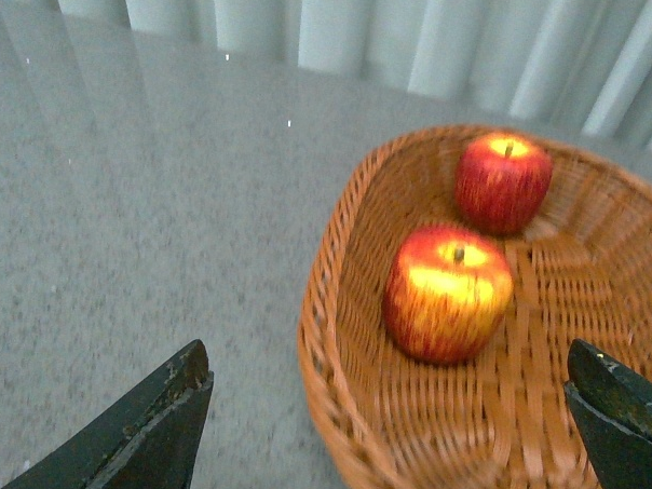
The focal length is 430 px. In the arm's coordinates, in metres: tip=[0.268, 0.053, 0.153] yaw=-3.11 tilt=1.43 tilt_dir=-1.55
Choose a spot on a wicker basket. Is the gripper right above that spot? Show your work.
Wicker basket: pixel (477, 433)
Where the gripper would land: (341, 487)
Offset right in the image ≈ 0.075 m
Offset up in the image ≈ 0.049 m
Image right, in the arm's axes = (cos(yaw), sin(yaw)) = (cos(-3.11), sin(-3.11)) = (-1.000, -0.032)
Image up, in the arm's axes = (-sin(yaw), cos(yaw)) = (0.032, -1.000)
Move = offset right * image right + offset up * image up = 0.075 * (-1.000, -0.032) + 0.049 * (0.032, -1.000) = (-0.073, -0.051) m
Target = tip + move = (0.268, 0.053) + (-0.073, -0.051) = (0.195, 0.002) m
Length of the move = sqrt((-0.073)^2 + (-0.051)^2) = 0.089 m
Lined up (within 0.02 m)? 0.089 >= 0.02, so no
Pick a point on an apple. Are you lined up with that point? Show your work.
Apple: pixel (448, 286)
Where the gripper would land: (341, 487)
Offset right in the image ≈ 0.051 m
Offset up in the image ≈ 0.092 m
Image right, in the arm's axes = (cos(yaw), sin(yaw)) = (cos(-3.11), sin(-3.11)) = (-1.000, -0.032)
Image up, in the arm's axes = (-sin(yaw), cos(yaw)) = (0.032, -1.000)
Move = offset right * image right + offset up * image up = 0.051 * (-1.000, -0.032) + 0.092 * (0.032, -1.000) = (-0.048, -0.094) m
Target = tip + move = (0.268, 0.053) + (-0.048, -0.094) = (0.220, -0.041) m
Length of the move = sqrt((-0.048)^2 + (-0.094)^2) = 0.106 m
Lined up (within 0.02 m)? 0.106 >= 0.02, so no
